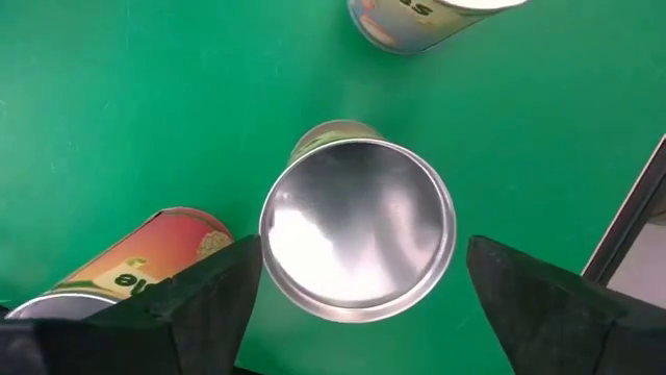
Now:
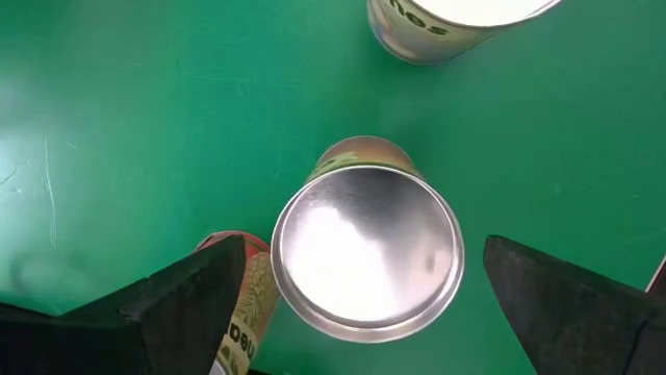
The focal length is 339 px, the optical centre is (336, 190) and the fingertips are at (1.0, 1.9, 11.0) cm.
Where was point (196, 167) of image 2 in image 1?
[149, 135]
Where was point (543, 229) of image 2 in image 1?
[495, 223]
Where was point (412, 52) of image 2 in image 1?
[390, 37]
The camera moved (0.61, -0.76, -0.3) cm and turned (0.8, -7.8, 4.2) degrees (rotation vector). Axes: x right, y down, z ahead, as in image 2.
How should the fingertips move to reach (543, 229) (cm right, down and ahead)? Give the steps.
Match in image 1: (495, 223)
Lens distortion: small, but there's too little parallax to triangulate reliably
Depth ≈ 21.9 cm
Right of the camera ≈ 13.6 cm
Down from the camera ≈ 2.5 cm
Offset = (right, down, depth) − fingertips = (13.6, 2.5, 21.9) − (1.0, 1.9, 11.0) = (12.6, 0.6, 10.9) cm
Between the fingers? no
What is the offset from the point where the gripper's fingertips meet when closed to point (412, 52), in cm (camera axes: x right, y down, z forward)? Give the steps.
Match in image 1: (390, 37)
Lens distortion: small
Corrected for the turn = (390, 37) rotated by (-0.8, 7.8, -4.2) degrees = (426, 33)
Disparity in y = 33 − 52 = -19 px
Pixels from centre = 33 − 190 = -157 px
Depth = (focal length × move down − pixels from centre × move ahead) ÷ disparity = (339 × (-0.76) − (-157) × (-0.3)) ÷ (-19) = (-257.64 − 47.1) ÷ (-19) = -304.74 ÷ (-19) = 16.0 cm
Right of the camera = (x − centre x) × depth ÷ focal length = (412 − 336) × 16.0 ÷ 339 = 3.6 cm
Down from the camera = (y − centre y) × depth ÷ focal length = (52 − 190) × 16.0 ÷ 339 = -6.5 cm
Offset = (right, down, depth) − fingertips = (3.6, -6.5, 16.0) − (1.0, 1.9, 11.0) = (2.6, -8.4, 5.0) cm
Between the fingers? no
